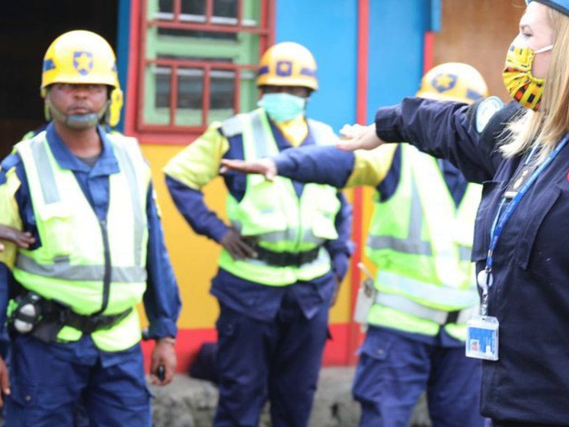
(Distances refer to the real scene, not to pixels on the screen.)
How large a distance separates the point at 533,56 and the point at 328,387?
17.1ft

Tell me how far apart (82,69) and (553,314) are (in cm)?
296

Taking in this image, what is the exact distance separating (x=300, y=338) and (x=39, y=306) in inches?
84.8

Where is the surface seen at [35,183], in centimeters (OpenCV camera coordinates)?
(-96, -12, 558)

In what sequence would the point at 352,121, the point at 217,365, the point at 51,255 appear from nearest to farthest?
the point at 51,255 → the point at 217,365 → the point at 352,121

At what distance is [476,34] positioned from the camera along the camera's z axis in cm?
975

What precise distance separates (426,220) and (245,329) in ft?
4.09

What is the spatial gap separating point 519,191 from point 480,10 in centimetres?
649

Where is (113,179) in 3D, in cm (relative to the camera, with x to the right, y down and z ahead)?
(-68, -13, 572)

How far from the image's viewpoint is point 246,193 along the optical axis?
7.32 metres

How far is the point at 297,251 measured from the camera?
7.28 metres

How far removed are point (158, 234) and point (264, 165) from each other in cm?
73

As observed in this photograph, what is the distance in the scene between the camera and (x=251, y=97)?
8.68m

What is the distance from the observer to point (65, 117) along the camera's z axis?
5.76 m

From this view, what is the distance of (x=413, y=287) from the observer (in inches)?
255

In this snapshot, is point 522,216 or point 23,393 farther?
point 23,393

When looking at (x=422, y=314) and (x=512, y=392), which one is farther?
(x=422, y=314)

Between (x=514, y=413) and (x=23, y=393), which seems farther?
(x=23, y=393)

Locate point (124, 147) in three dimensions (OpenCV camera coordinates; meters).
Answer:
(-0.65, -0.27, 5.92)

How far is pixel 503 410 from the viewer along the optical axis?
3.43 meters

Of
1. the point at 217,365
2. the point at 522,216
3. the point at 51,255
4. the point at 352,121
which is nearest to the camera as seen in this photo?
the point at 522,216

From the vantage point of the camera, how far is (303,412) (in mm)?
7457

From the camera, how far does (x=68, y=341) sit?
552 cm
